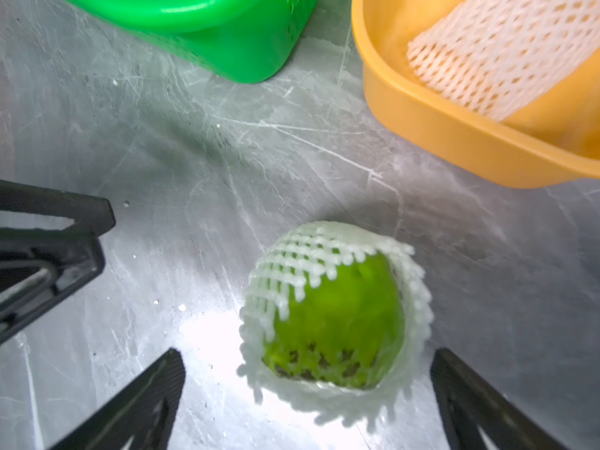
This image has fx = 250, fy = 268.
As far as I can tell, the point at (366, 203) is 6.9 inches from the camera.
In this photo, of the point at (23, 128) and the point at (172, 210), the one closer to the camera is the point at (172, 210).
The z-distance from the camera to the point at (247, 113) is 7.7 inches.
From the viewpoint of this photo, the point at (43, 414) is 7.5 inches away.
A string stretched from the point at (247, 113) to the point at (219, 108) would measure 1.0 inches.
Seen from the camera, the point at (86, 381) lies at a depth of 7.4 inches.
